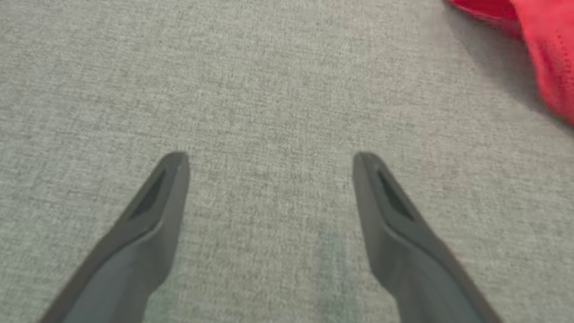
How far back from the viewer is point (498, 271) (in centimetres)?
12.6

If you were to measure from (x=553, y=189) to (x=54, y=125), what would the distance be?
0.555 ft

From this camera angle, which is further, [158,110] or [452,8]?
[452,8]

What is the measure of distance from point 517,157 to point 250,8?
0.398 feet

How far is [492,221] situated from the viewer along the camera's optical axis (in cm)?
13.6

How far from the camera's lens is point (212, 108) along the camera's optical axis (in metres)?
0.143

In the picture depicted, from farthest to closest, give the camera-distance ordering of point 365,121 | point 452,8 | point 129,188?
point 452,8 > point 365,121 > point 129,188

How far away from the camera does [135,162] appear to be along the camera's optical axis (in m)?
0.126

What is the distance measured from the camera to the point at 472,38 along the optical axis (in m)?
0.192

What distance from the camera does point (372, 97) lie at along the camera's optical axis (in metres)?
0.159

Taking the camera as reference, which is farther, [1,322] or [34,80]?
[34,80]

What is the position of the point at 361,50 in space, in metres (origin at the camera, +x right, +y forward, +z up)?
(0.031, 0.174, 0.047)

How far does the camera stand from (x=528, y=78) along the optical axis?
18.1 centimetres

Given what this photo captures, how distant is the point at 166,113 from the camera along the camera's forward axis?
13.8 centimetres

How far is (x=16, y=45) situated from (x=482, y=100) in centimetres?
18.1

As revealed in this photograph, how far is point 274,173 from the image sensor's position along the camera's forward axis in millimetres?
132

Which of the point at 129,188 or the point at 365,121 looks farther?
the point at 365,121

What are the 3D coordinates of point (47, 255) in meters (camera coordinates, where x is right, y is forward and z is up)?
(-0.064, 0.107, -0.025)

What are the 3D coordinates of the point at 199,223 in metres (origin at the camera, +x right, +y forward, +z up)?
(-0.025, 0.119, -0.018)

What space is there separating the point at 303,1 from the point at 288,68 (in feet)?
0.160

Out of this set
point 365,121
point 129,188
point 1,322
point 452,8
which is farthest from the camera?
point 452,8

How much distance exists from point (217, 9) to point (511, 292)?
5.88 inches

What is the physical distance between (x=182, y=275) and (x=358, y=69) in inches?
4.13
